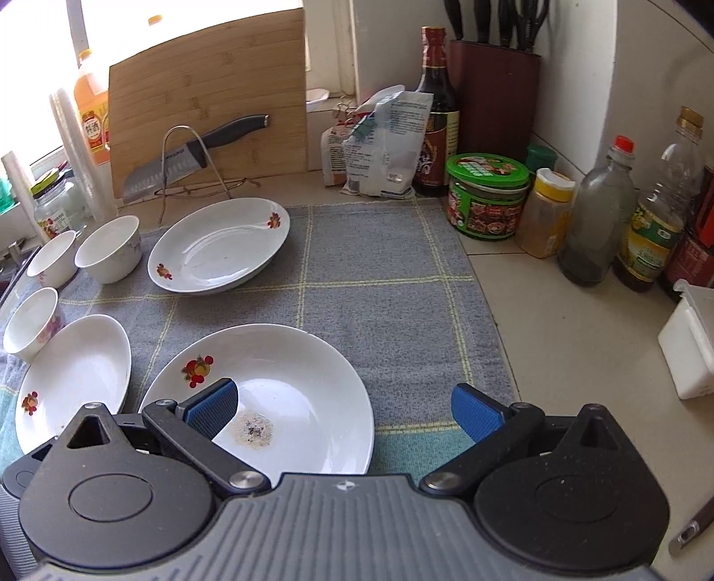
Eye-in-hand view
From the camera's viewpoint, the closer of the point at <232, 174> and the point at <447, 381> is the point at <447, 381>.
Of the two, the point at <209, 112> and the point at <324, 110>, the farther is the point at <324, 110>.
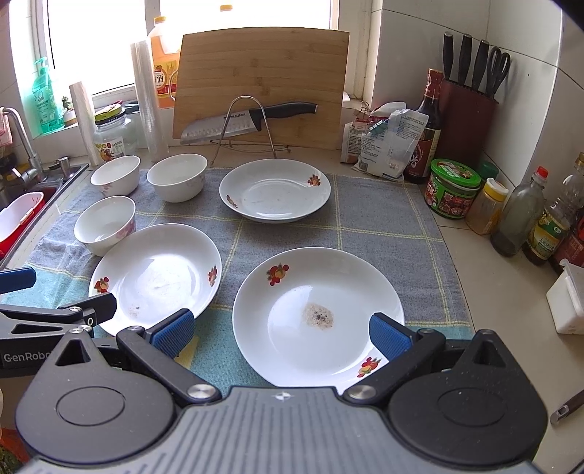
From the camera's viewpoint, the closer of the point at <506, 171> and the point at <221, 379> is the point at <221, 379>.
Of the two, the point at <286, 317> and the point at <404, 270>, the farther is the point at <404, 270>.
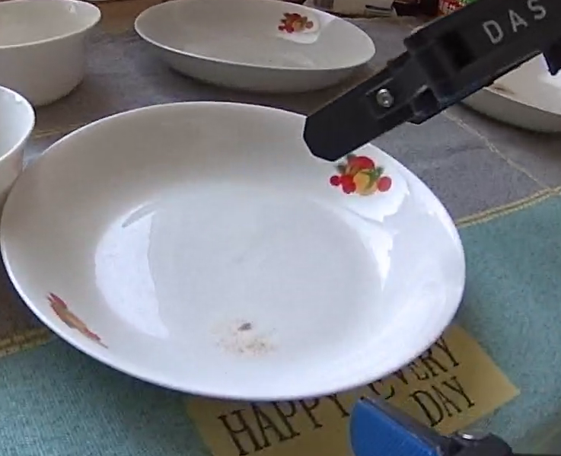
From the camera's viewpoint, the closer of the point at <139, 73> and the point at <254, 161> is the point at <254, 161>.
Of the two, the point at <497, 46> and the point at <276, 442>, the farther is the point at <276, 442>.
